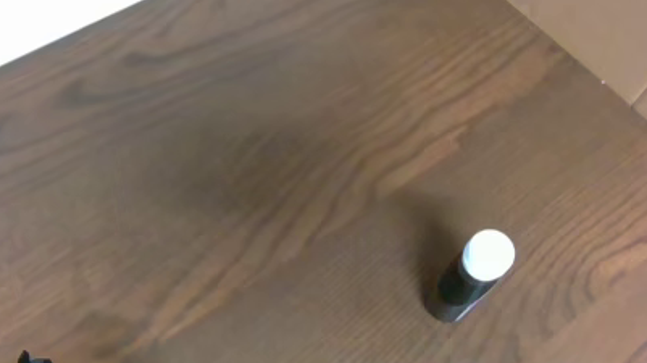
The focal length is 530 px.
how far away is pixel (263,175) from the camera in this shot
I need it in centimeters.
About 48.7cm.
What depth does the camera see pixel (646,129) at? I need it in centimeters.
About 51.9cm.
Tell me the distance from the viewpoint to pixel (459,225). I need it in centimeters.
About 46.6cm.
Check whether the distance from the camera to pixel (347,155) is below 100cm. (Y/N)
Y.
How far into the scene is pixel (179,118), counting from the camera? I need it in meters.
About 0.517m.
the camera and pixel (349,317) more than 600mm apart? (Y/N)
N.
